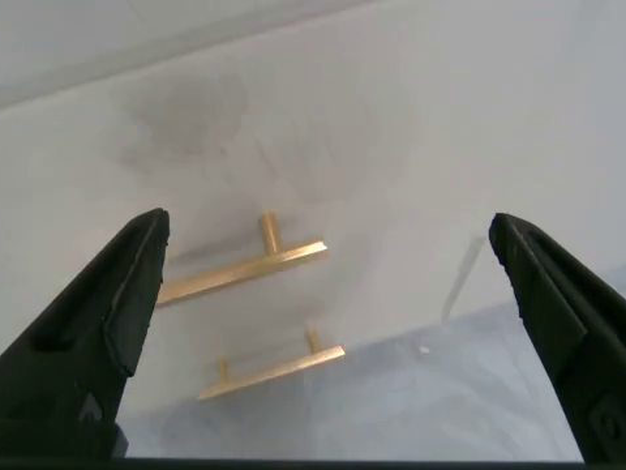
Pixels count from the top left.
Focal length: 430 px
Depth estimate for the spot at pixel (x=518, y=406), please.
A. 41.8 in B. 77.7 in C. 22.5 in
C. 22.5 in
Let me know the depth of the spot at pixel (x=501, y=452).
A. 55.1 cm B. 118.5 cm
A. 55.1 cm
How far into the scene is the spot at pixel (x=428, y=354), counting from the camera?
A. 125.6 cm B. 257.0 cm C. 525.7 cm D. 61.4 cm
D. 61.4 cm
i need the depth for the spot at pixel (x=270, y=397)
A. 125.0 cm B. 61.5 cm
B. 61.5 cm
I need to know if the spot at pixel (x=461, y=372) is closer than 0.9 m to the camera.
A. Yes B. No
A. Yes
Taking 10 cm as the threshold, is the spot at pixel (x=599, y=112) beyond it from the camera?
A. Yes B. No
A. Yes
